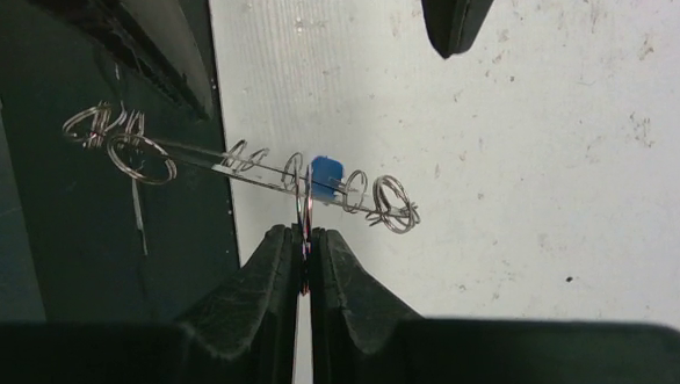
From the lens, the point at 568,121 is about 41.6 cm away.
Of the point at 161,63 and the point at 121,245, the camera is closer to the point at 161,63.
The point at 568,121 and the point at 470,136 are 8.9 cm apart.
In camera coordinates, the point at 606,108 has a depth of 42.4 cm.
The depth of the point at 470,136 is 39.3 cm.
The photo places the point at 41,279 at a depth of 32.4 cm.
The photo places the point at 187,203 at a depth of 34.0 cm.
A straight line from the point at 161,63 to the point at 187,203 would be 26.7 cm long.
